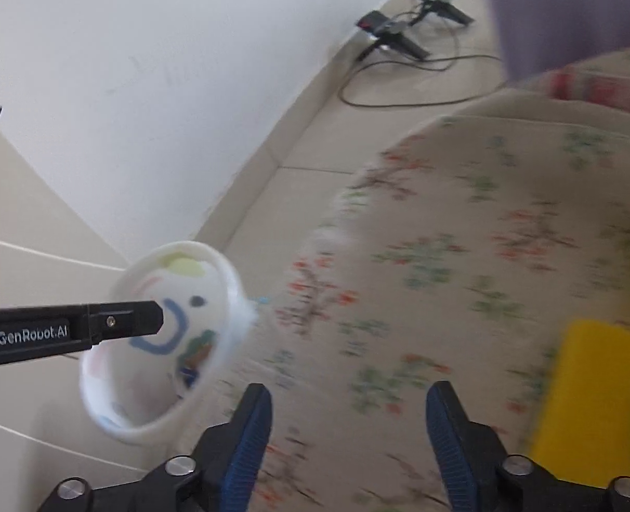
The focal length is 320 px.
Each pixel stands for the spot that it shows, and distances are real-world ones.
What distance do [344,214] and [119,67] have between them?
1.555ft

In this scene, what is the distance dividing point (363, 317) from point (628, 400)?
0.169 meters

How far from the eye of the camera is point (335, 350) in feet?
0.710

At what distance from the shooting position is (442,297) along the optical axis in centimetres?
21.1

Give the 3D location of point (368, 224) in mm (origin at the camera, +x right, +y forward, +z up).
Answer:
(42, 265, 25)

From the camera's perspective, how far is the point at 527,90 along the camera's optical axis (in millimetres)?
178

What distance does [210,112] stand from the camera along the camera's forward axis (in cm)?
61.6

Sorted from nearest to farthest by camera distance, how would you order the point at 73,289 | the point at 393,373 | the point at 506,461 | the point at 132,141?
the point at 506,461, the point at 393,373, the point at 73,289, the point at 132,141

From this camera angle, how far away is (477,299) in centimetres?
20.0

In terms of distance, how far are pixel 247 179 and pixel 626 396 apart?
757 millimetres

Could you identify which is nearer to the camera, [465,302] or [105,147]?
[465,302]

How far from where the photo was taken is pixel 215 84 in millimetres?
606

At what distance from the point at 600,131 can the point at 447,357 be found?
0.580 feet

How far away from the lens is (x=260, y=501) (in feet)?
0.567

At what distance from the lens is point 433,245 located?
23.5cm

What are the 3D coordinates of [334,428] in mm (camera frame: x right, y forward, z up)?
(10, 187, -105)

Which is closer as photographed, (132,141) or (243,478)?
(243,478)

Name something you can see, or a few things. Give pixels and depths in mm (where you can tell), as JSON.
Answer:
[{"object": "white wall", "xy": [142, 42], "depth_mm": 442}, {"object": "sponge", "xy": [593, 399]}, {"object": "bin", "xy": [168, 332]}]
